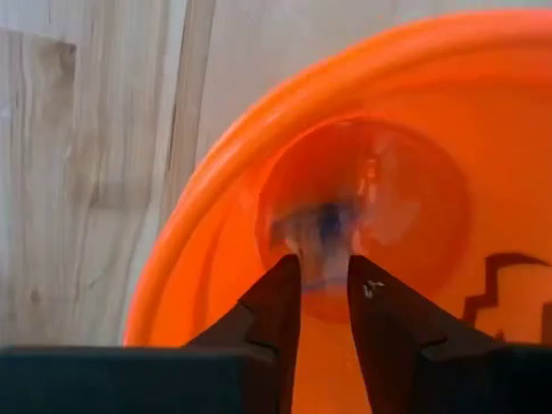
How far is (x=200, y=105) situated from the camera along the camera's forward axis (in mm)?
172

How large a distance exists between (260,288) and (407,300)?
0.031m

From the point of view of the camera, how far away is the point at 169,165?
179 millimetres

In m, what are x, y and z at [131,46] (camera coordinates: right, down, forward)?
(-0.063, -0.070, 0.166)

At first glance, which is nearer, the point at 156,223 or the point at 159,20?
the point at 159,20

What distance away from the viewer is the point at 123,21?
163 millimetres

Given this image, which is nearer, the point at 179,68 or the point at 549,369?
the point at 549,369

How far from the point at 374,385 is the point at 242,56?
0.142 metres

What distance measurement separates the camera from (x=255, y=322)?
0.065m

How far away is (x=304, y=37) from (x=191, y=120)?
2.48 inches

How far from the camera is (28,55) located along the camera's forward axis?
0.167 metres

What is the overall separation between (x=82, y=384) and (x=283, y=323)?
3.6 cm

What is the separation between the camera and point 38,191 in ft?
0.597

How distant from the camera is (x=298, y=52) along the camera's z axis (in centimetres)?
16.7

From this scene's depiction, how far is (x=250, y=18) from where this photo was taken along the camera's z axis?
0.535ft

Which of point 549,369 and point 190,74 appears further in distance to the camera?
point 190,74

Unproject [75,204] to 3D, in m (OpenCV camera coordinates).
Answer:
(-0.097, -0.001, 0.184)

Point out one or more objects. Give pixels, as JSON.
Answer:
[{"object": "orange cup", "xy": [521, 137]}]
